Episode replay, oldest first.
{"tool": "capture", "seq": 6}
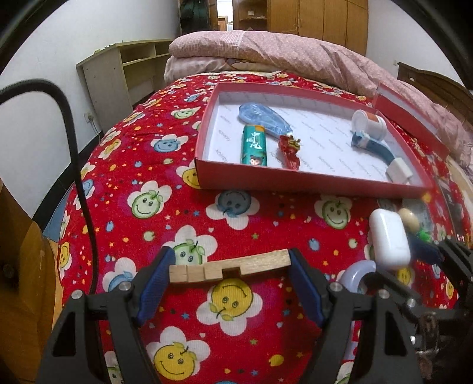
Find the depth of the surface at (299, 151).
Around 175 mm

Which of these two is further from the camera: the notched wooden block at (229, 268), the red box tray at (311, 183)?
The red box tray

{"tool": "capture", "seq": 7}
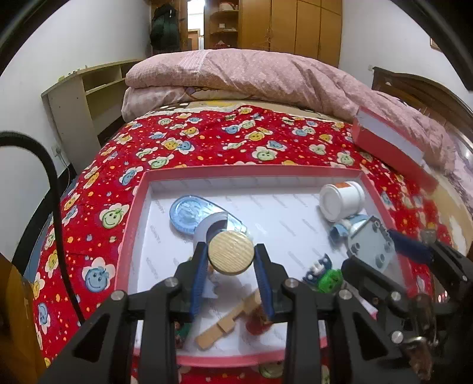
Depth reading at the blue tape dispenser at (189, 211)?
Around 172 mm

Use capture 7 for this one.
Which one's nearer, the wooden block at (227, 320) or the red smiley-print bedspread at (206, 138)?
The wooden block

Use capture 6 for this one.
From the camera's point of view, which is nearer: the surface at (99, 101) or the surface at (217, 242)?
The surface at (217, 242)

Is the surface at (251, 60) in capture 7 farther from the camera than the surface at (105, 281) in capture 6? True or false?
True

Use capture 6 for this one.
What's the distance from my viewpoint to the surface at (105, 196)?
Around 144 mm

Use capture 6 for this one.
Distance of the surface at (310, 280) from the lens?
Around 79 mm

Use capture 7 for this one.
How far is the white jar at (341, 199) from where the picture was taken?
Around 155 mm

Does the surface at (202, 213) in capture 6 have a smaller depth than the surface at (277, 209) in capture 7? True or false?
True

